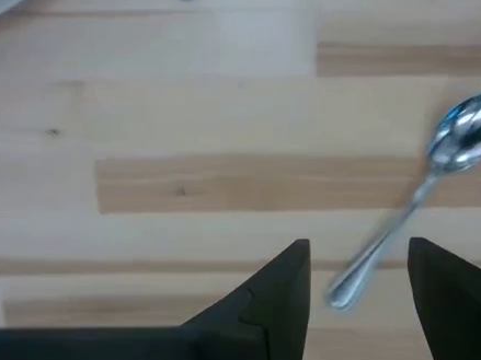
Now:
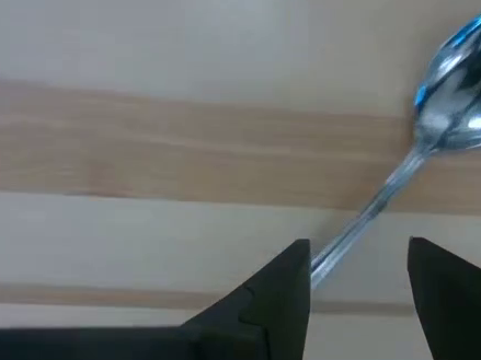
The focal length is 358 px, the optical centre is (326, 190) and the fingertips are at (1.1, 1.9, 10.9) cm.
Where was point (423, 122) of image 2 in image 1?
[434, 159]
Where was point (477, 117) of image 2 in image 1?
[461, 156]
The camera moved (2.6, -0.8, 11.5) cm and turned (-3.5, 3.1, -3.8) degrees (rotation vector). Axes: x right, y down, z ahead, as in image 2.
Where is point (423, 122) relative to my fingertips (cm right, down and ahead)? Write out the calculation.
In image 1: (434, 159)
Lens distortion: small, but the shift is too small to rely on once the turn is undone
Depth by eye ≈ 13.2 cm
Right of the camera = (x - centre x) * depth / focal length = (423 - 326) * 13.2 / 358 = 3.6 cm
Down from the camera = (y - centre y) * depth / focal length = (122 - 190) * 13.2 / 358 = -2.5 cm
Offset = (right, down, depth) - fingertips = (3.6, -2.5, 13.2) - (1.1, 1.9, 10.9) = (2.5, -4.4, 2.3) cm
Between the fingers? no
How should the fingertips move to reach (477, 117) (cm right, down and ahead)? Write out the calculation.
In image 1: (461, 156)
Lens distortion: small
With the camera's turn undone = (461, 156) rotated by (3.5, -3.1, 3.8) degrees = (443, 143)
Disparity in x = 443 - 477 = -34 px
Pixels from centre = 443 - 326 = 117 px
Depth = (focal length * move right - pixels from centre * move ahead) / disparity = (358 * 2.6 - 117 * 11.5) / (-34) = (930.8 - 1345.5) / (-34) = -414.7 / (-34) = 12.2 cm
Right of the camera = (x - centre x) * depth / focal length = (477 - 326) * 12.2 / 358 = 5.1 cm
Down from the camera = (y - centre y) * depth / focal length = (117 - 190) * 12.2 / 358 = -2.5 cm
Offset = (right, down, depth) - fingertips = (5.1, -2.5, 12.2) - (1.1, 1.9, 10.9) = (4.0, -4.4, 1.3) cm
Between the fingers? no
